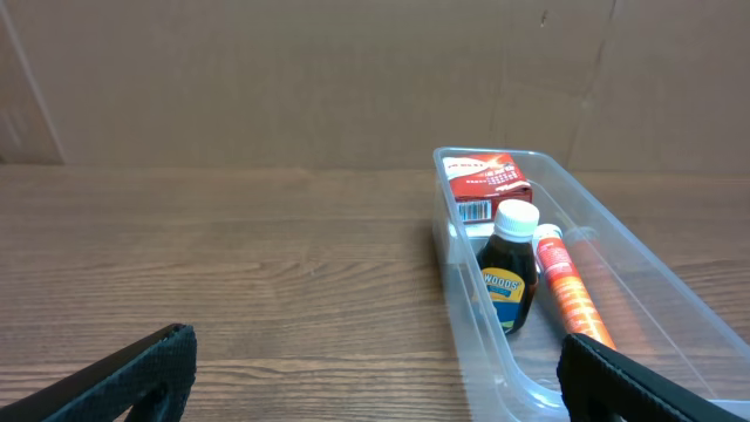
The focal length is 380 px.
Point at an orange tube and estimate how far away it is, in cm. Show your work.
Location: (581, 318)
Opposite edges: (554, 298), (583, 284)
Span in the image = sqrt((583 - 554)^2 + (298 - 284)^2) = 32 px
Physical span ≈ 2.7 cm
Distance = focal length * physical span / span in the image = 380 * 2.7 / 32 = 32.1 cm
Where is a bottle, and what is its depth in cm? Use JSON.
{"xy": [506, 261], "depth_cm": 28.6}
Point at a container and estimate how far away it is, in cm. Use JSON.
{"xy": [699, 335], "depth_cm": 21.7}
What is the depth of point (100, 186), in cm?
52.5
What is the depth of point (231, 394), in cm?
26.4
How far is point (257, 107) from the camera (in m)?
0.555
